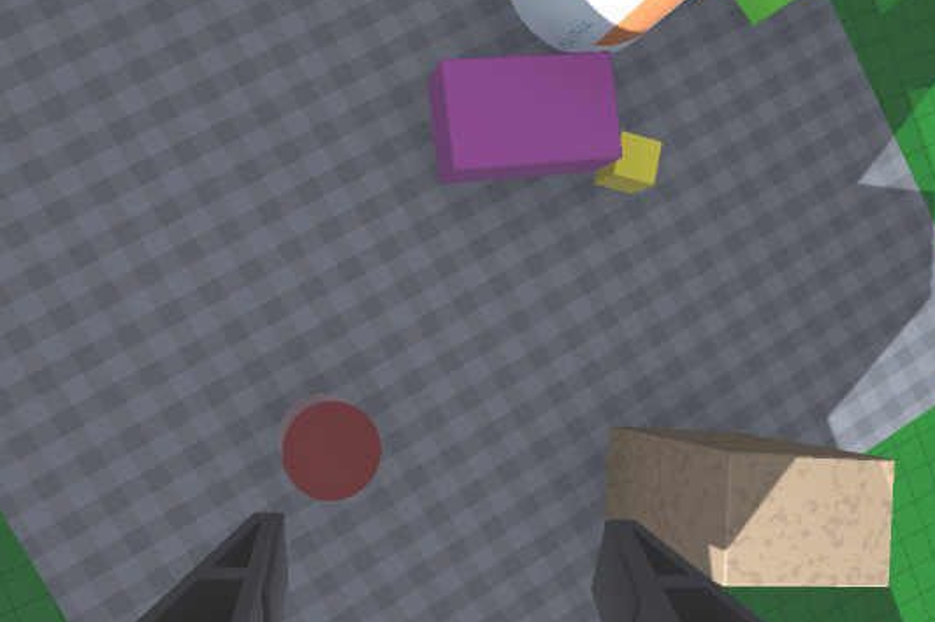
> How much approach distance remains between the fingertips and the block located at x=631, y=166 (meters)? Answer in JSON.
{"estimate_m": 0.215}
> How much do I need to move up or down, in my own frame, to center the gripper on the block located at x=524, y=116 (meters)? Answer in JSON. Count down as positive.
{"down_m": -0.023}
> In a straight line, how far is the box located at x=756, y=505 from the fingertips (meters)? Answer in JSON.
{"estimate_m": 0.166}
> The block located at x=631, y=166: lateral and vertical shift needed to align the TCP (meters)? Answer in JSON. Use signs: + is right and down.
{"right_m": 0.091, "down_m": -0.002}
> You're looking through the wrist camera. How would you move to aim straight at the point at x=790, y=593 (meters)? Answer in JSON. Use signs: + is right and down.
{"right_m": 0.175, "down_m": 0.180}
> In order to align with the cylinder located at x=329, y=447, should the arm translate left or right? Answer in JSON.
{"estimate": "left"}
